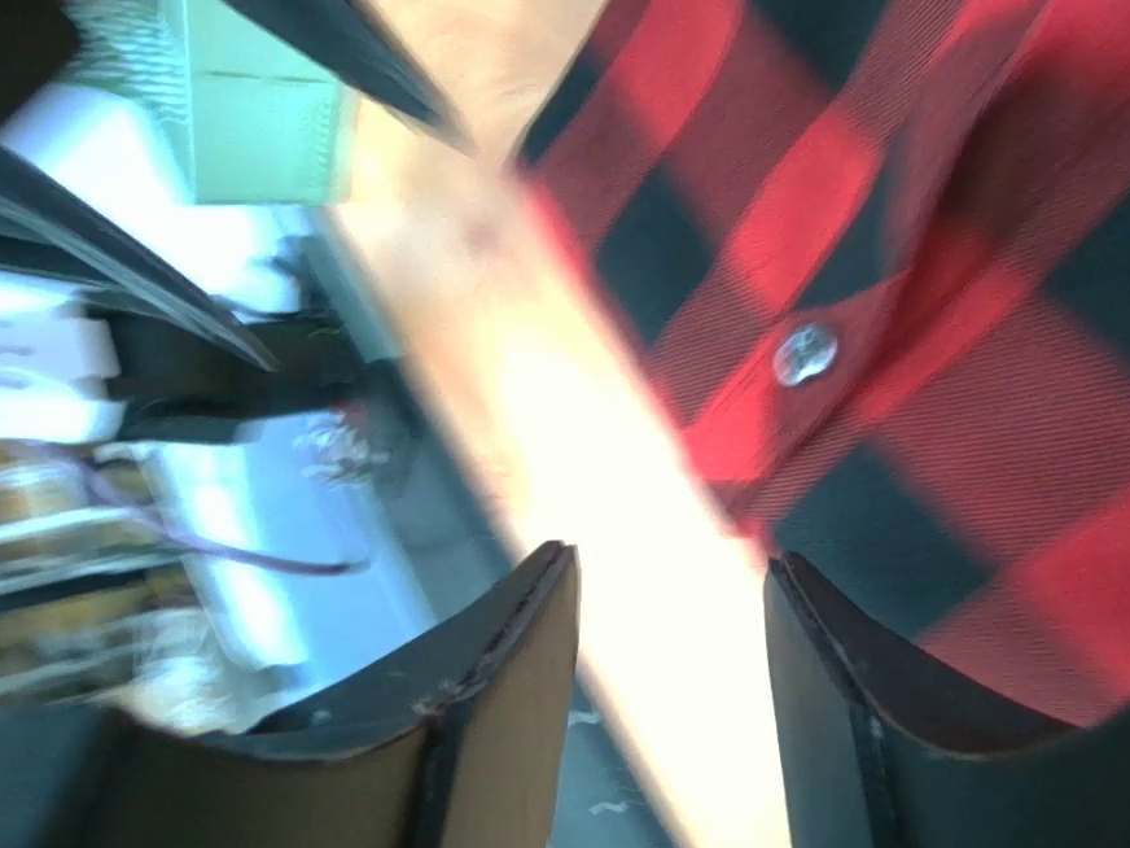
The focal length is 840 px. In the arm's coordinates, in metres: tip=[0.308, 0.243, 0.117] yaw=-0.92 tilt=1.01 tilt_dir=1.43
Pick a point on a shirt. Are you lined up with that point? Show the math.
Shirt: pixel (1041, 263)
Going straight down, the gripper lands at: (855, 501)
Gap right in the picture ≈ 0.032 m
Gap up in the picture ≈ 0.050 m
Picture right, in the arm's axes = (cos(yaw), sin(yaw)) = (cos(-0.92), sin(-0.92)) = (0.606, -0.796)
Picture up, in the arm's axes = (-sin(yaw), cos(yaw)) = (0.796, 0.606)
Move = gap right * picture right + gap up * picture up = 0.032 * (0.606, -0.796) + 0.050 * (0.796, 0.606) = (0.059, 0.005) m
Goal = tip + move = (0.308, 0.243) + (0.059, 0.005) = (0.367, 0.248) m
Distance to move = sqrt(0.059^2 + 0.005^2) = 0.059 m
Lined up (within 0.02 m)? 0.059 >= 0.02, so no
